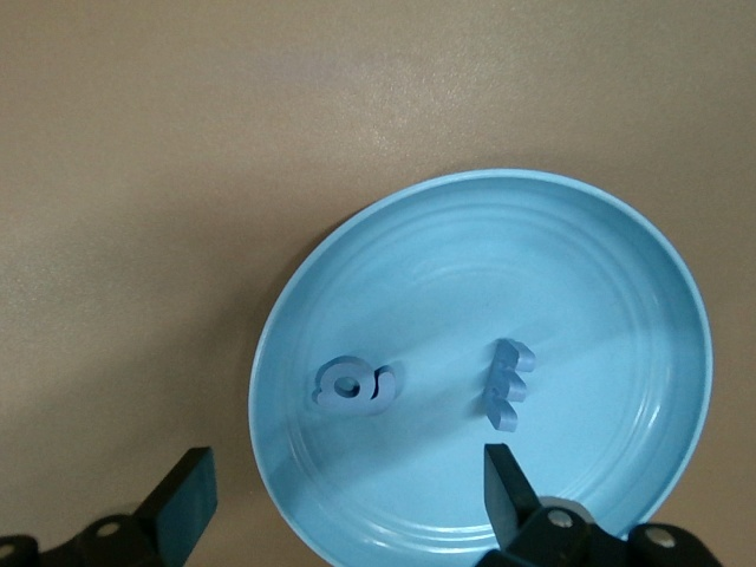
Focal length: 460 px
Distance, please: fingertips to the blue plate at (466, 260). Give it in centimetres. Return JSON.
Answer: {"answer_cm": 9.1}
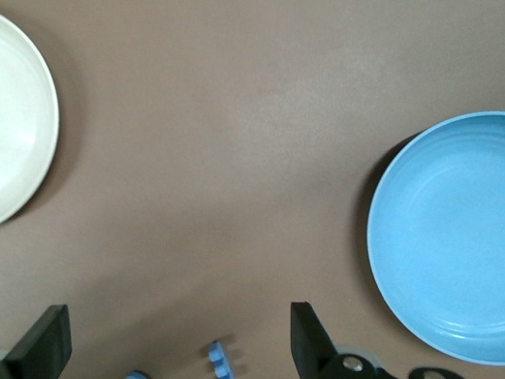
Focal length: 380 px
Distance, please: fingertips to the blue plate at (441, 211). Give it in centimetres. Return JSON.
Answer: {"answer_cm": 25.8}
